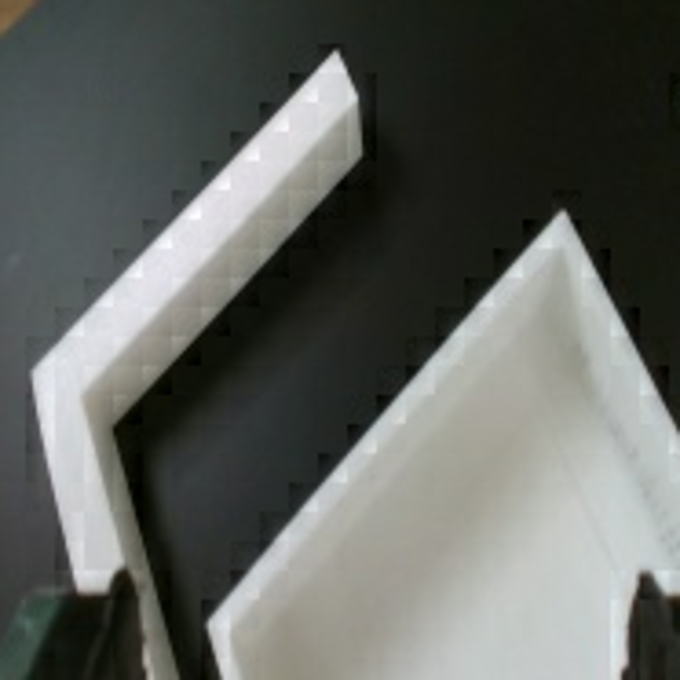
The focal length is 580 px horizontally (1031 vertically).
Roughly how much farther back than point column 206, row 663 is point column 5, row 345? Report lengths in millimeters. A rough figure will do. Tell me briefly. 47 mm behind.
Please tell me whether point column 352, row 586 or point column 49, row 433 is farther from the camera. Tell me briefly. Point column 49, row 433, it's more distant.
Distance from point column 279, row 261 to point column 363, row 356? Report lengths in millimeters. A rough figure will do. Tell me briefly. Roughly 54 mm.
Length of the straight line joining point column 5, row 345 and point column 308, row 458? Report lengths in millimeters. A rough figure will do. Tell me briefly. Straight line: 170 mm.
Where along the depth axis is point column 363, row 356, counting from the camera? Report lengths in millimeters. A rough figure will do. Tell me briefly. The depth is 286 mm.
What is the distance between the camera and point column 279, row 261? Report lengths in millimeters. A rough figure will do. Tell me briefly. That's 303 mm.
